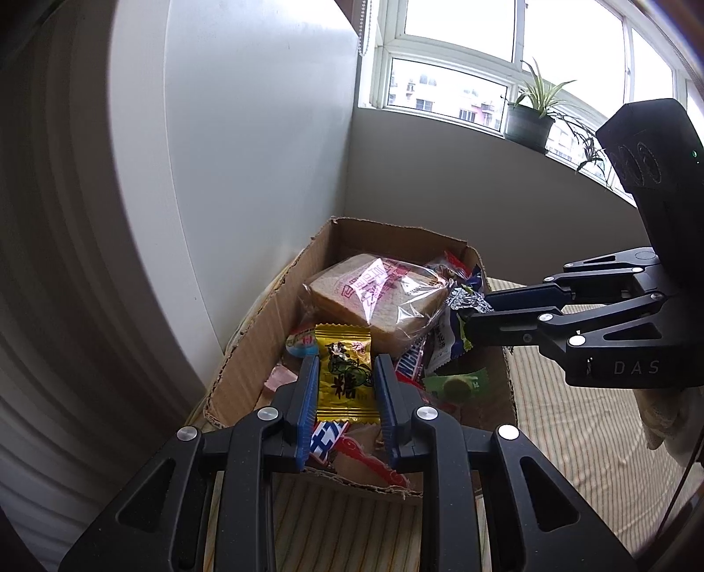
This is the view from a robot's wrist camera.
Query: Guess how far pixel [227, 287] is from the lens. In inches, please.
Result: 7.9in
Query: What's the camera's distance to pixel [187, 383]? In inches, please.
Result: 6.3in
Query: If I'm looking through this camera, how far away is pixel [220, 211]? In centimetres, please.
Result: 17.0cm
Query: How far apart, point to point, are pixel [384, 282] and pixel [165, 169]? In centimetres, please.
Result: 18.4cm
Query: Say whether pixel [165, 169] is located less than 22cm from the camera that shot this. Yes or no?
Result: Yes
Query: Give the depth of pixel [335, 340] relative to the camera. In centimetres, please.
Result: 12.4cm
